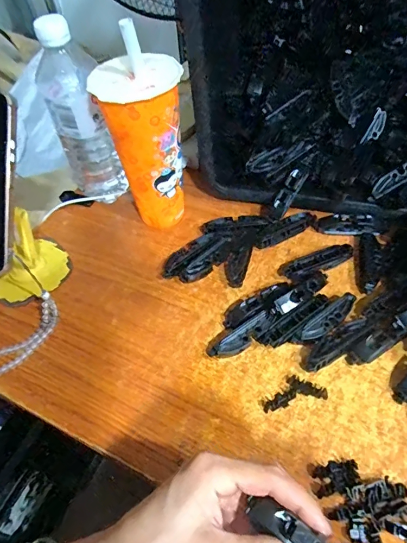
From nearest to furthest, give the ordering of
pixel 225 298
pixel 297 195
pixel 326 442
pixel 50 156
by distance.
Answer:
pixel 326 442, pixel 225 298, pixel 297 195, pixel 50 156

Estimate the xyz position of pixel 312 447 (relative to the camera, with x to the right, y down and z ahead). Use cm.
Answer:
(9.0, 14.6, 32.9)

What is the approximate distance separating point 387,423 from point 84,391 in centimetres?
27.3

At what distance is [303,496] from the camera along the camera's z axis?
22.0 cm

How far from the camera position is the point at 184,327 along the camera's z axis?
0.408m

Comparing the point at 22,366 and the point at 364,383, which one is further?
the point at 22,366

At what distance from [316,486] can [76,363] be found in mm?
244

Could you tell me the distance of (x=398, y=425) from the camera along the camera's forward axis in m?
0.335

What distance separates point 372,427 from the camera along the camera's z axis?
33.5 cm

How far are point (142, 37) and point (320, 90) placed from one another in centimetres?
102.7

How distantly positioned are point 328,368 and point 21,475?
0.544 meters

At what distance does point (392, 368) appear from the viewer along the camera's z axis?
1.198ft

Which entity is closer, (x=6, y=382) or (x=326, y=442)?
(x=326, y=442)

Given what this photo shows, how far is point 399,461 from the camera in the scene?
0.318m

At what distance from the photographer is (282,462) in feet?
1.063

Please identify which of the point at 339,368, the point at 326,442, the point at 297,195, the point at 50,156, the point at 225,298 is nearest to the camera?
the point at 326,442

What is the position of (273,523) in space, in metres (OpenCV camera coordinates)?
(0.039, 0.140, 0.220)

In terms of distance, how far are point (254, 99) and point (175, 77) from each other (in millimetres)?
133

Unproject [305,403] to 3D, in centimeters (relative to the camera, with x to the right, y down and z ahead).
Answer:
(9.0, 11.6, 35.1)

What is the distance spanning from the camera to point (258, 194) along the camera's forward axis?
51.2 centimetres

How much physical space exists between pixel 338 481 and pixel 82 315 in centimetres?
28.8

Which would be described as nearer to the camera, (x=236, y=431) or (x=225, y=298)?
(x=236, y=431)

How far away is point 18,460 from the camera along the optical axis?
64.1cm
